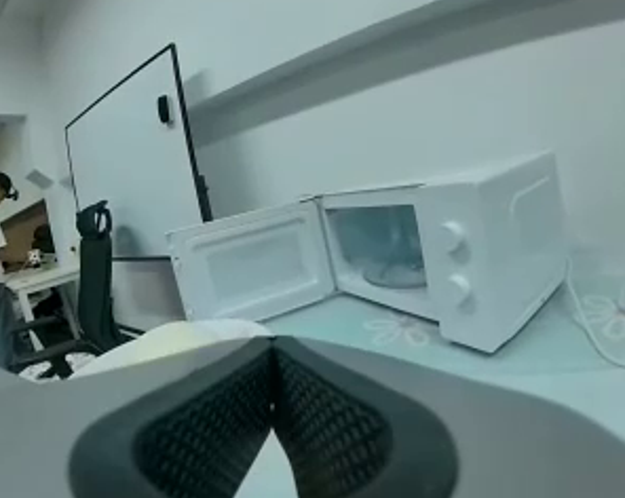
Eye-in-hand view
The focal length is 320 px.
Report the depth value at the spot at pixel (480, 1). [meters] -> 0.749 m
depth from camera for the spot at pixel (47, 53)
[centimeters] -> 188.4 cm
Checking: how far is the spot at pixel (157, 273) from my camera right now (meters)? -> 1.911 m
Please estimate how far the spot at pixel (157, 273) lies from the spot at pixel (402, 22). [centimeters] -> 188.8 cm
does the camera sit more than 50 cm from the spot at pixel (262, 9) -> yes
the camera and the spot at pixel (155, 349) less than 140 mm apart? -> no
